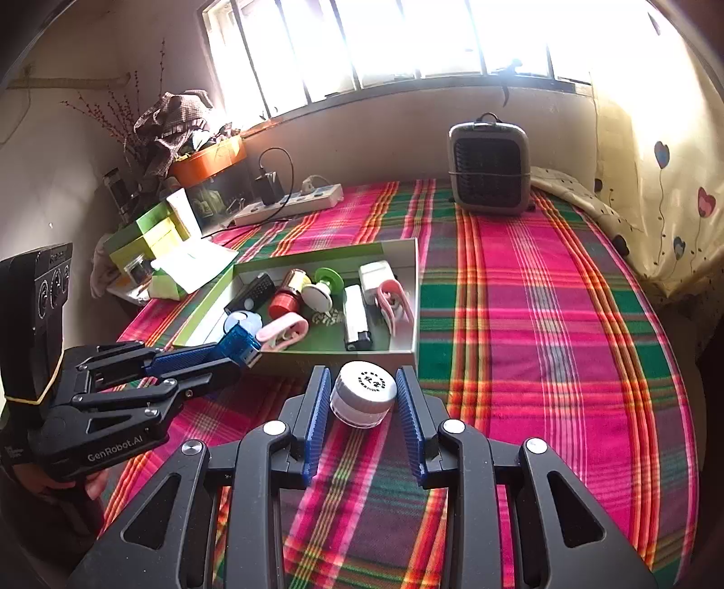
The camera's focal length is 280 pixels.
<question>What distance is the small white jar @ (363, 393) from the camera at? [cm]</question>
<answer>That's 11 cm.</answer>
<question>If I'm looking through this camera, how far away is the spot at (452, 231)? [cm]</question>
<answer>I'd say 35 cm.</answer>
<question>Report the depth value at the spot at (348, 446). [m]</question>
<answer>Roughly 0.17 m from the viewpoint.</answer>
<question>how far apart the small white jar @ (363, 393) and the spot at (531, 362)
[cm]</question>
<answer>Somewhere around 15 cm.</answer>
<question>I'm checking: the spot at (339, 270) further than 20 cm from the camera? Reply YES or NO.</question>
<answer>YES</answer>
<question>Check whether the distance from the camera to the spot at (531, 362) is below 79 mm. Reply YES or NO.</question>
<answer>NO</answer>
